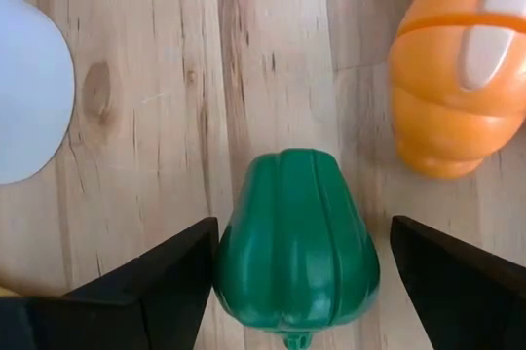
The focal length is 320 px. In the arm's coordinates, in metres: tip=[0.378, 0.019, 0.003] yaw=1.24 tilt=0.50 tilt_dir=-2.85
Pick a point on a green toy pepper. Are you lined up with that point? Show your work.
Green toy pepper: at (297, 276)
Going straight down, the gripper lands at: (309, 229)
Gap right in the image: about 0.003 m
Gap up in the image: about -0.009 m
Image right, in the arm's axes = (cos(yaw), sin(yaw)) = (cos(1.24), sin(1.24)) = (0.325, 0.946)
Image up, in the arm's axes = (-sin(yaw), cos(yaw)) = (-0.946, 0.325)
Move = gap right * image right + gap up * image up = 0.003 * (0.325, 0.946) + (-0.009) * (-0.946, 0.325) = (0.009, 0.000) m
New position = tip + move = (0.378, 0.019) + (0.009, 0.000) = (0.387, 0.019) m
Length of the move = sqrt(0.009^2 + 0.000^2) = 0.009 m
Lined up (within 0.02 m)? 0.009 < 0.02, so yes
